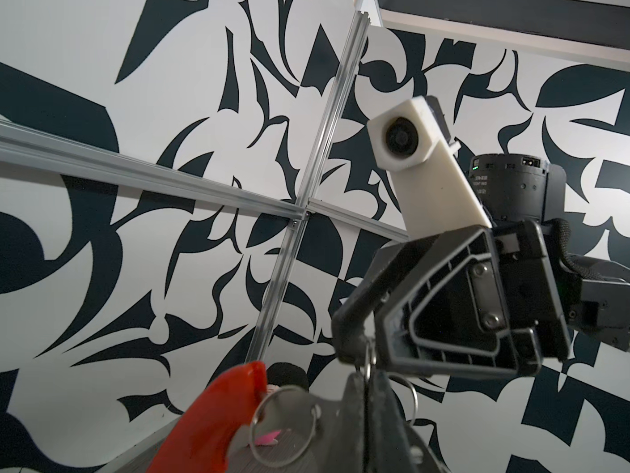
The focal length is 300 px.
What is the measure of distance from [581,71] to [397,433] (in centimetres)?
87.1

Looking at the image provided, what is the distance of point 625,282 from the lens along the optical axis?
0.18 metres

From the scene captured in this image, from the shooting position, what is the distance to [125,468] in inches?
20.65

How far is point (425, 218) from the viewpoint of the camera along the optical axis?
0.528 ft

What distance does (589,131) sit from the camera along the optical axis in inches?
22.28

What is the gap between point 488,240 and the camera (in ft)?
0.43

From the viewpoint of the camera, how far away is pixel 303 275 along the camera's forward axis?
0.83 meters

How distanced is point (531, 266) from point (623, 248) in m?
0.68

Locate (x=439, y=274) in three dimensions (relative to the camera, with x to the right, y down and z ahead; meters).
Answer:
(0.053, 0.015, 0.120)

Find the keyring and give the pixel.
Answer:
[251, 438]

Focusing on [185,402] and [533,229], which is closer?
[533,229]

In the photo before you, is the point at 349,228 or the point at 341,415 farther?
the point at 349,228

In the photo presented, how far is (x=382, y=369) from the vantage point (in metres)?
0.10

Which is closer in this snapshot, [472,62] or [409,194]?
[409,194]

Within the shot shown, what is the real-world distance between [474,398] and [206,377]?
0.59 metres

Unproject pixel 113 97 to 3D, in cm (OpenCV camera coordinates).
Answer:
(-22.2, -14.7, 37.3)

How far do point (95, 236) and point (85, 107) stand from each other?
0.14 metres

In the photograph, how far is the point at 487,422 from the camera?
0.63 meters
